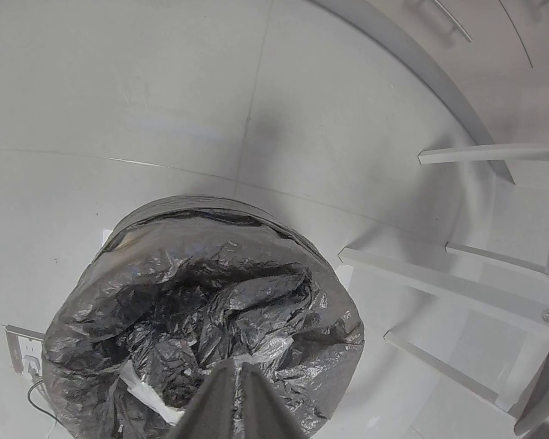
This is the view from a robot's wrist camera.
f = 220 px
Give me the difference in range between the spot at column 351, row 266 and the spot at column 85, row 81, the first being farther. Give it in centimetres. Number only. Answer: 23.7
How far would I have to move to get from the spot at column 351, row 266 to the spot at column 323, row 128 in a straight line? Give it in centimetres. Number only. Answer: 28.9
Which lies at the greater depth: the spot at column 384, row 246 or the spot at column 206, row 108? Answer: spot at column 384, row 246
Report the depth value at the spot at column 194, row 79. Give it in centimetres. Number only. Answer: 31.7
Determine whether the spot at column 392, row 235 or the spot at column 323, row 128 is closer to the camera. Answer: spot at column 323, row 128
